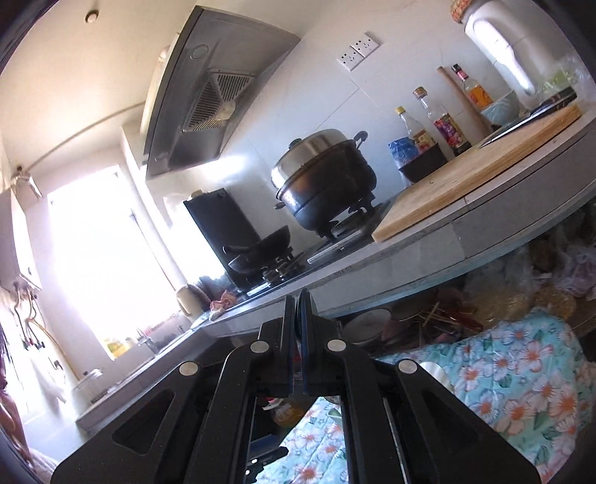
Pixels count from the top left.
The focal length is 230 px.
(1) Is the surface at [335, 293] nearer the camera than the surface at [153, 106], or is it the reverse?
A. the surface at [153, 106]
B. the surface at [335, 293]
Solution: B.
(2) Is the surface at [113, 203] nearer the camera than the surface at [473, 238], or is it the reverse?
A. the surface at [113, 203]
B. the surface at [473, 238]
Solution: B.
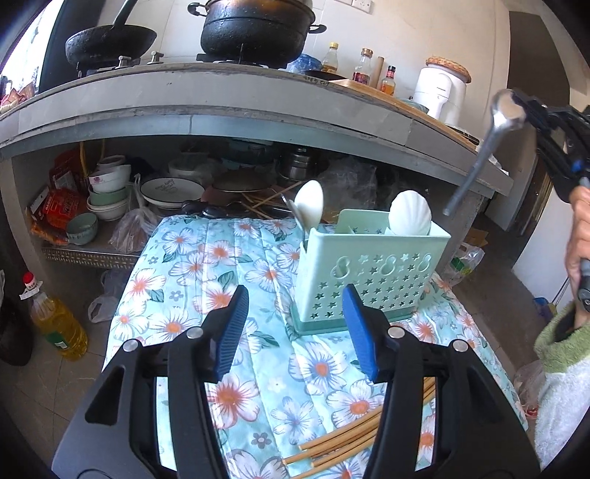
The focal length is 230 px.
(3) Is the surface at [150, 276] nearer the camera than the surface at [155, 311], or is it the reverse?
A. the surface at [155, 311]
B. the surface at [150, 276]
Solution: A.
(4) Is the surface at [193, 224] nearer the camera than the surface at [448, 387], or is it the reverse?
A. the surface at [448, 387]
B. the surface at [193, 224]
Solution: A.
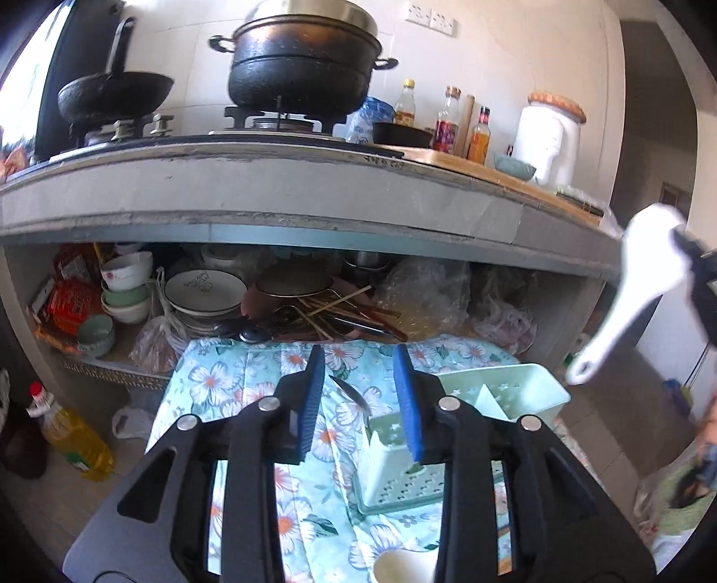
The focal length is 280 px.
(5) Is the surface at [549, 166] nearer the camera than the surface at [246, 385], or is it the reverse?
A. the surface at [246, 385]
B. the surface at [549, 166]
Solution: A.
(6) Is the surface at [344, 485] nearer the camera than the surface at [246, 318], or is it the reverse?
A. the surface at [344, 485]
B. the surface at [246, 318]
Solution: A.
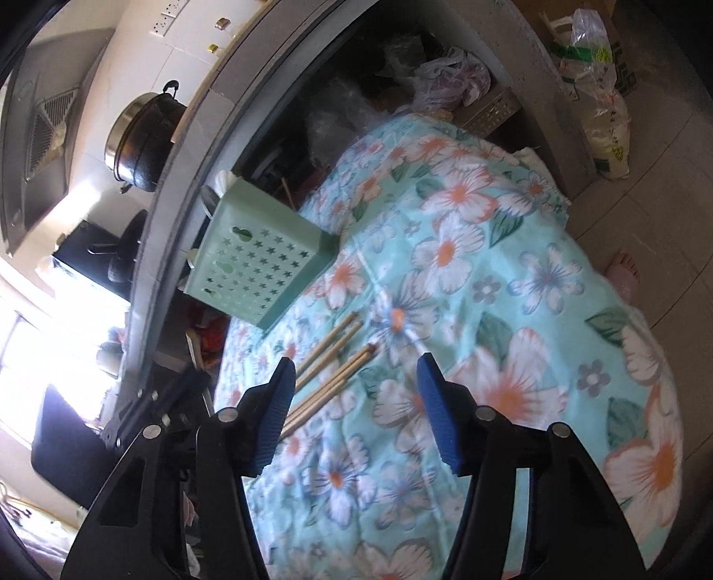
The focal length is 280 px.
(7) Is the surface at [395, 175] nearer the camera than the surface at [383, 406], or is it the reverse?
A. the surface at [395, 175]
B. the surface at [383, 406]
Solution: B.
(8) Is the surface at [438, 99] nearer the camera than the surface at [212, 322], or is it the reverse?
A. the surface at [438, 99]
B. the surface at [212, 322]
Solution: A.
